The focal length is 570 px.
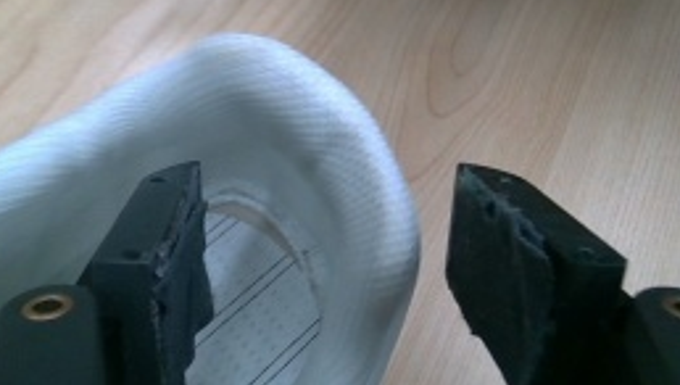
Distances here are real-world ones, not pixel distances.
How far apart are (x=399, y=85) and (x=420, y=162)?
30 millimetres

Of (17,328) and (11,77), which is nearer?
(17,328)

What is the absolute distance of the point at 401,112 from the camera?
209 millimetres

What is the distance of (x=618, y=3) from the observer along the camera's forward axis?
10.23 inches

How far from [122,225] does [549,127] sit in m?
0.18

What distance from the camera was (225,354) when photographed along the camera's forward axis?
0.525 feet

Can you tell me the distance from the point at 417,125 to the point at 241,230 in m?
0.08

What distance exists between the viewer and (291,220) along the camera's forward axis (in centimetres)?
16.8

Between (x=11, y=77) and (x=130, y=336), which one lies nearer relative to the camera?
(x=130, y=336)

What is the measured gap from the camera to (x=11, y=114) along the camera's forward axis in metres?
0.17

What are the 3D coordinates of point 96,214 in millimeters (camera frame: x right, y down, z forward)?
(-67, 6, 151)

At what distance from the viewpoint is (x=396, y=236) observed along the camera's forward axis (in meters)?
0.10

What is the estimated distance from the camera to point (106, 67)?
18.3 centimetres

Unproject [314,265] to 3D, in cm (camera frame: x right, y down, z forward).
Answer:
(-0.8, 2.2, 17.0)

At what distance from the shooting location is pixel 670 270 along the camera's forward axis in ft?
0.71

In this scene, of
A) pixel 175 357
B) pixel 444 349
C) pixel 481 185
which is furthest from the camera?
pixel 444 349

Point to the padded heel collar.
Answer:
(346, 172)

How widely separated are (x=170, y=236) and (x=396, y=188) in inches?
1.78

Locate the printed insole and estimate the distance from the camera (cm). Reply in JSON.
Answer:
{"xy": [267, 320], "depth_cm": 16.6}
